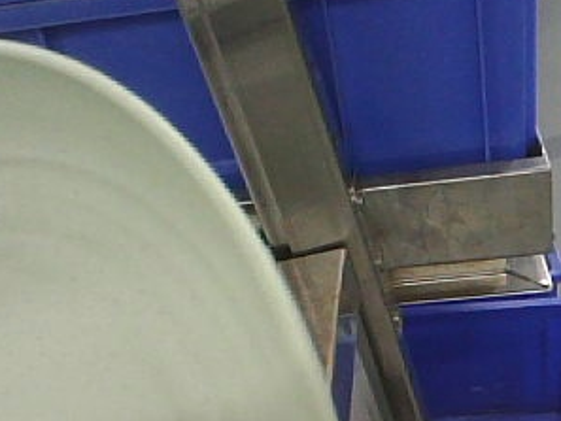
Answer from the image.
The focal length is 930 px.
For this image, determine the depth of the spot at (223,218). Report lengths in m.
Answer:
about 0.131 m
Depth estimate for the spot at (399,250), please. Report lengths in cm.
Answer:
about 67.5 cm
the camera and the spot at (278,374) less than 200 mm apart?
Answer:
yep
